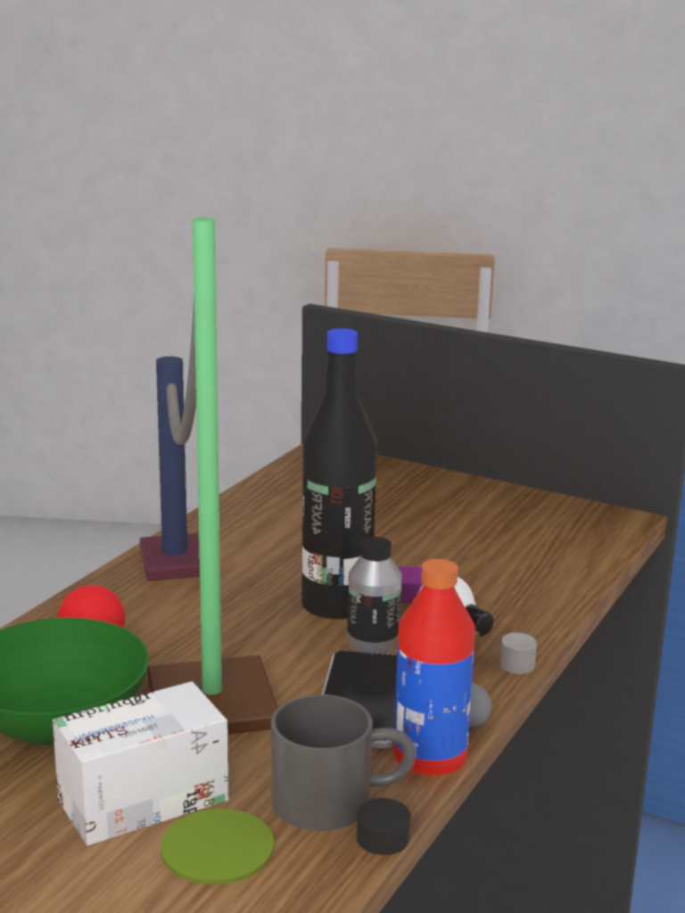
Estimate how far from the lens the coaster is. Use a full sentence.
The distance between the lens and the coaster is 104.3 cm.
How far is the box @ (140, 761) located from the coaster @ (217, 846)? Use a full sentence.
Going straight from the box @ (140, 761) to the coaster @ (217, 846) covers 8.9 cm.
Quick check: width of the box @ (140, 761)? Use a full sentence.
The width across the box @ (140, 761) works out to 10.1 cm.
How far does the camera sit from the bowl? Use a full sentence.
The range from the camera to the bowl is 125.8 cm.
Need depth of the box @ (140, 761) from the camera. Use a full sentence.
From the viewpoint of this photo, the box @ (140, 761) is 104.5 cm away.
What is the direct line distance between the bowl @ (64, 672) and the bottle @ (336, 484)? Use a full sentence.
The bottle @ (336, 484) lies at a distance from the bowl @ (64, 672) of about 32.2 cm.
